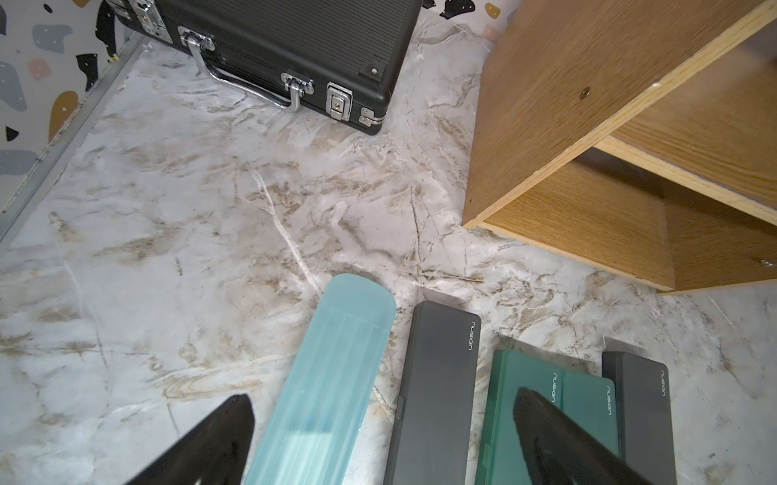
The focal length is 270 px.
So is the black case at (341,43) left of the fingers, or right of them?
Left, I think.
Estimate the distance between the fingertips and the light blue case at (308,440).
The fingertips are 19.1 cm from the light blue case at (308,440).
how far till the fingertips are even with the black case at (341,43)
Around 28.3 cm forward.
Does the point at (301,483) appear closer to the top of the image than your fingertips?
No.
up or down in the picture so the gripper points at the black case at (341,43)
Move the hand up.
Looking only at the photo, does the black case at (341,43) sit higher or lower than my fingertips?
The black case at (341,43) is higher in the photo.
